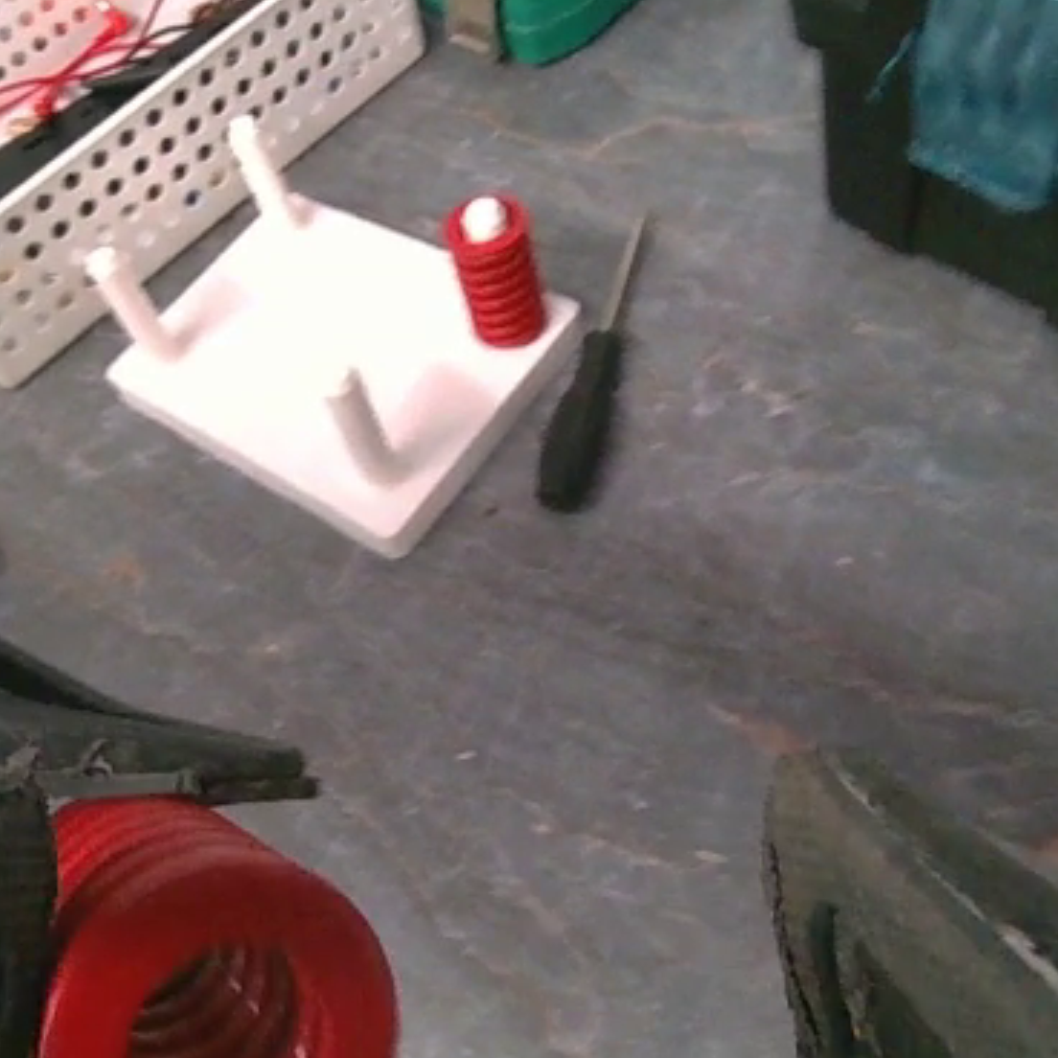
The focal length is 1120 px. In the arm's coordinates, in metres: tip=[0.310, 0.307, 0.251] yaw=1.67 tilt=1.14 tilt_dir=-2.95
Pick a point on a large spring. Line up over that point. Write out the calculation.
Large spring: at (222, 996)
Going straight down, the gripper lands: below the picture
Gap right in the picture ≈ -0.021 m
Gap up in the picture ≈ -0.009 m, after correcting for the viewing angle (in raw pixels, the point is above the landing spot)
Picture right, in the arm's axes = (cos(yaw), sin(yaw)) = (cos(1.67), sin(1.67)) = (-0.099, 0.995)
Picture up, in the arm's axes = (-sin(yaw), cos(yaw)) = (-0.995, -0.099)
Move = gap right · picture right + gap up · picture up = -0.021 · (-0.099, 0.995) + (-0.009) · (-0.995, -0.099) = (0.011, -0.020) m
Target = tip + move = (0.310, 0.307) + (0.011, -0.020) = (0.321, 0.287) m
Distance to move = √(0.011² + (-0.020)²) = 0.023 m
Lined up before moving (within 0.02 m)? 0.023 ≥ 0.02, so no
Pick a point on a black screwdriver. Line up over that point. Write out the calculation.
Black screwdriver: at (573, 449)
Going straight down, the gripper lands: below the picture
Gap right in the picture ≈ 0.019 m
Gap up in the picture ≈ 0.201 m
Picture right, in the arm's axes = (cos(yaw), sin(yaw)) = (cos(1.67), sin(1.67)) = (-0.099, 0.995)
Picture up, in the arm's axes = (-sin(yaw), cos(yaw)) = (-0.995, -0.099)
Move = gap right · picture right + gap up · picture up = 0.019 · (-0.099, 0.995) + 0.201 · (-0.995, -0.099) = (-0.202, -0.001) m
Target = tip + move = (0.310, 0.307) + (-0.202, -0.001) = (0.108, 0.306) m
Distance to move = √((-0.202)² + (-0.001)²) = 0.202 m
Lined up before moving (within 0.02 m)? 0.202 ≥ 0.02, so no
